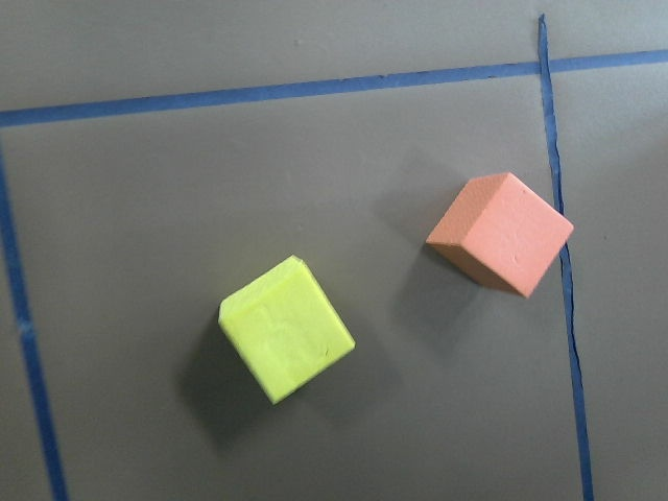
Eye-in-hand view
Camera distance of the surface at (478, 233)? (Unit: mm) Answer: 315 mm.
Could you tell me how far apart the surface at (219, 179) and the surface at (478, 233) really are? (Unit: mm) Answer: 179 mm.
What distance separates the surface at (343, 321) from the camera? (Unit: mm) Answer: 360 mm.
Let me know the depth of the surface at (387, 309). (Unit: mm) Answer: 367 mm.
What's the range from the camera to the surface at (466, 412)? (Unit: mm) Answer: 385 mm.
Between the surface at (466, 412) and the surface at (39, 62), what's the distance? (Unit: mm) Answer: 393 mm.
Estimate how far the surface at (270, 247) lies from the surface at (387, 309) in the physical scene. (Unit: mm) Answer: 100 mm.
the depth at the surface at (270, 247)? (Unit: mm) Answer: 346 mm.
